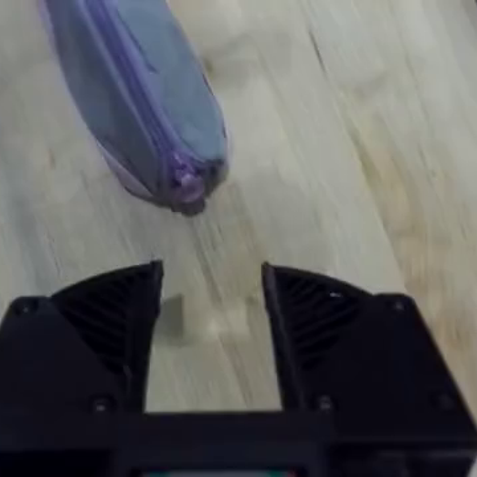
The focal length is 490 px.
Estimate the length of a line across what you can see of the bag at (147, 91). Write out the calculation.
Actual size ≈ 8.1 cm
Opposite edges: (87, 122), (199, 66)
Apparent size = √((199 - 87)² + (122 - 66)²) = 125 px
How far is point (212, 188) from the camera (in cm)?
34.9
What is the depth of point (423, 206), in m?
0.360
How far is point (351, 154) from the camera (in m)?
0.360
